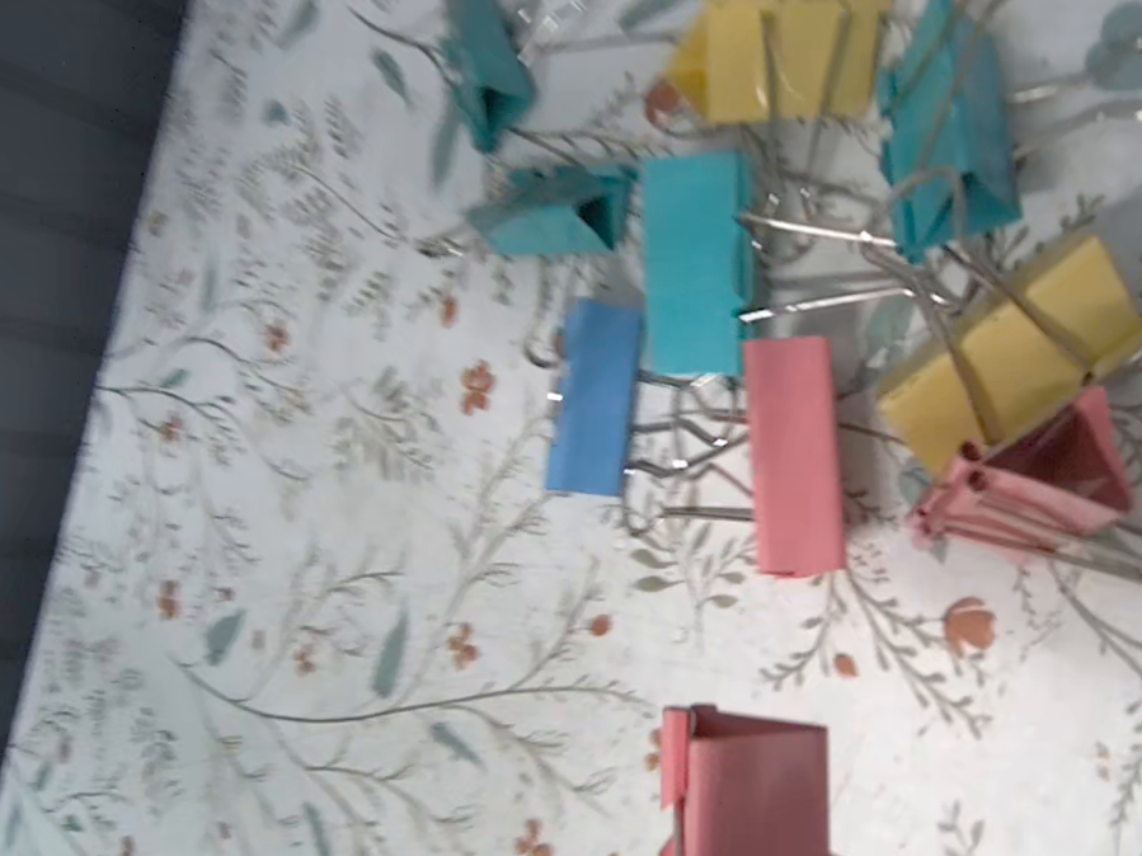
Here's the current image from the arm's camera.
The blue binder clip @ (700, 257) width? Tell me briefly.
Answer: Side to side, the width of the blue binder clip @ (700, 257) is about 29 millimeters.
